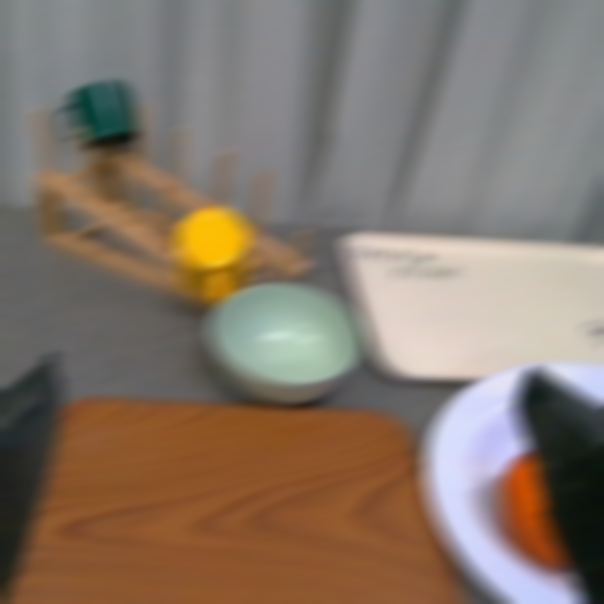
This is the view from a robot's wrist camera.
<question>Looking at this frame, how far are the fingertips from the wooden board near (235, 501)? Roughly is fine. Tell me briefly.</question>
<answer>It measures 33 cm.</answer>
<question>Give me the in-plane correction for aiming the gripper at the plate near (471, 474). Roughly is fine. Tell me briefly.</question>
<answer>Roughly 17 cm to the right and 27 cm down.</answer>
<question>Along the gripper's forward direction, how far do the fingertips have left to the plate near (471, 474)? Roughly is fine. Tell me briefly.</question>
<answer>Looks like 21 cm.</answer>
